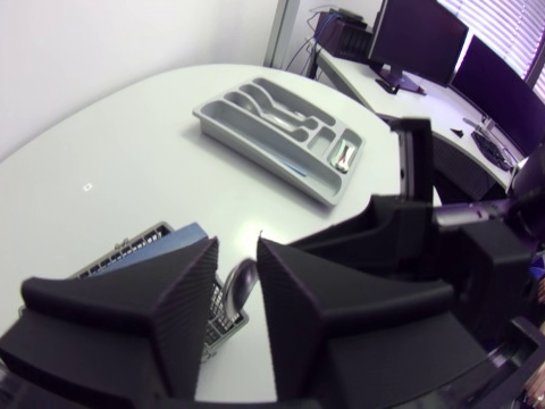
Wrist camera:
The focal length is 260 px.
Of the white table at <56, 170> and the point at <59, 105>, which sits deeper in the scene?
The point at <59, 105>.

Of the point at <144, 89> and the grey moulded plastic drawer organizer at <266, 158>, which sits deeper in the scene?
The point at <144, 89>.

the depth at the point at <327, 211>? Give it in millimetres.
507 mm.

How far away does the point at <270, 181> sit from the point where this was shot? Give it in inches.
20 in.

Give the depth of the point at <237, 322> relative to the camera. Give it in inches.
9 in.

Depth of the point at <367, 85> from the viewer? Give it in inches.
40 in.

